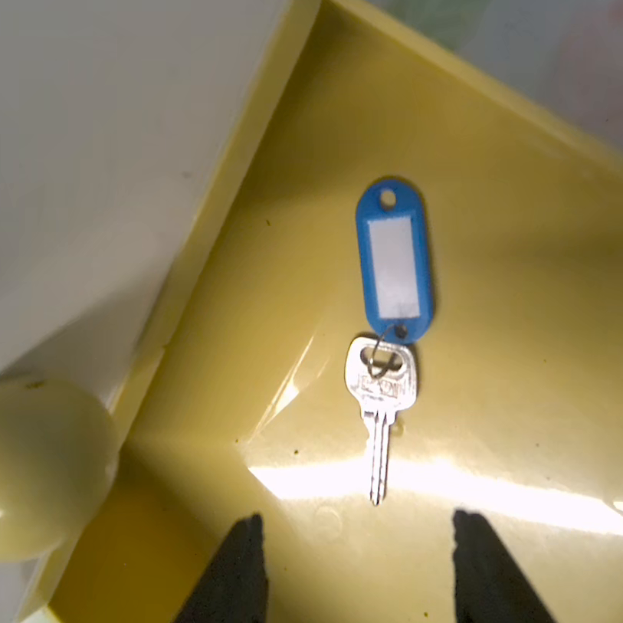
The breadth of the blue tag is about 2.2cm.
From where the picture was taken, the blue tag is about 16.7cm away.
